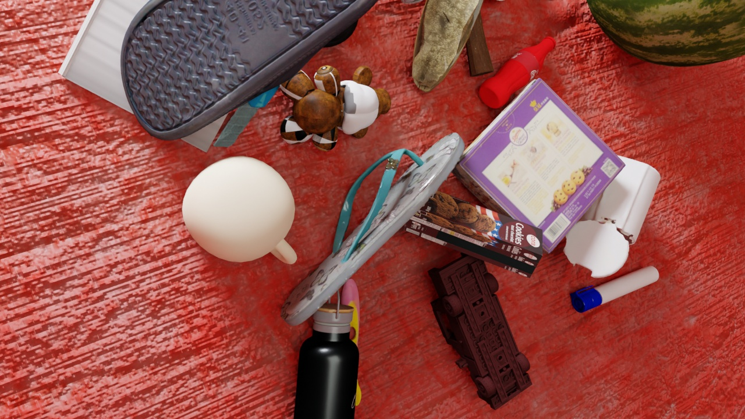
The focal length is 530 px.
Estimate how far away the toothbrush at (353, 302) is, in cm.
57.6
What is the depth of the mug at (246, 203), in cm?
49.3
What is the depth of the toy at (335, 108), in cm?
54.8
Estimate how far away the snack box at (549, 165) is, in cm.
61.7
